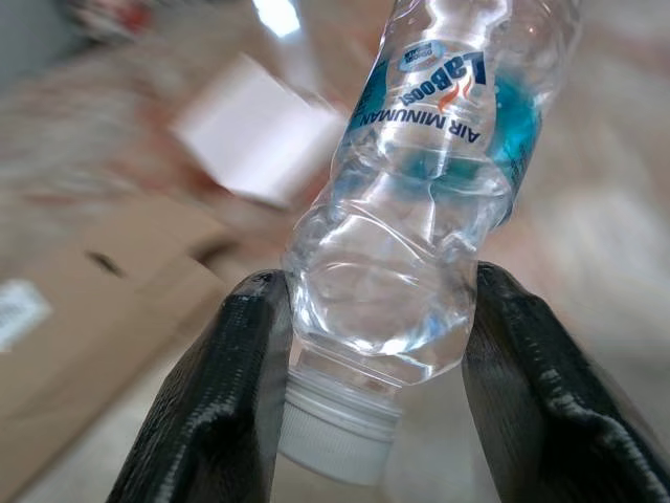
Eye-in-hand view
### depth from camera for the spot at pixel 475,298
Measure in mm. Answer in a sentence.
Measured from the camera, the spot at pixel 475,298 is 88 millimeters away.

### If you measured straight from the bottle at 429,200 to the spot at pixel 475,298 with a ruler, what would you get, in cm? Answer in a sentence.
The Euclidean distance from the bottle at 429,200 to the spot at pixel 475,298 measures 2.4 centimeters.

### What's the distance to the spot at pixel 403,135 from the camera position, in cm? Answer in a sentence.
The camera is separated from the spot at pixel 403,135 by 10.1 centimeters.

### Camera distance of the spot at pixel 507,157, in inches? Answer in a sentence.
The spot at pixel 507,157 is at a depth of 3.9 inches.

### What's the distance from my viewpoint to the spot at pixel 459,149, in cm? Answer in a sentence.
Seen from the camera, the spot at pixel 459,149 lies at a depth of 9.8 centimeters.

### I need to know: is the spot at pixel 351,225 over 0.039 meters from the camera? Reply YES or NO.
YES

